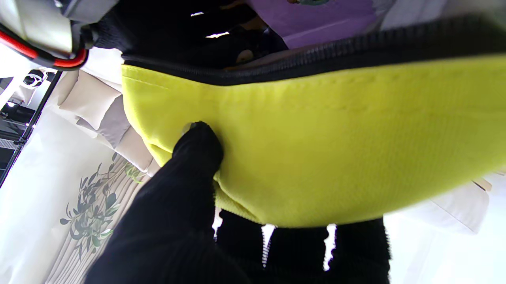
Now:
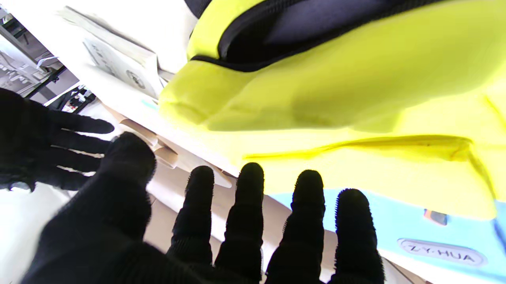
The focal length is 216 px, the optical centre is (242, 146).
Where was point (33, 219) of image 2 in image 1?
[70, 152]
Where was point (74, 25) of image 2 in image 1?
out of view
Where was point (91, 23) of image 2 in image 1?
out of view
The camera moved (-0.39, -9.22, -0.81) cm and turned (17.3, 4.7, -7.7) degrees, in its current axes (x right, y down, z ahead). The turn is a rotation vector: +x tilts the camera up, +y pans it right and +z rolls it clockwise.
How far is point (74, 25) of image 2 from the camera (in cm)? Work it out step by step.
Same point in image 1: out of view, so can't triangulate
Estimated depth: about 36.2 cm
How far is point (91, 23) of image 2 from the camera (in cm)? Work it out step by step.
Same point in image 1: out of view, so can't triangulate
Estimated depth: about 34.8 cm
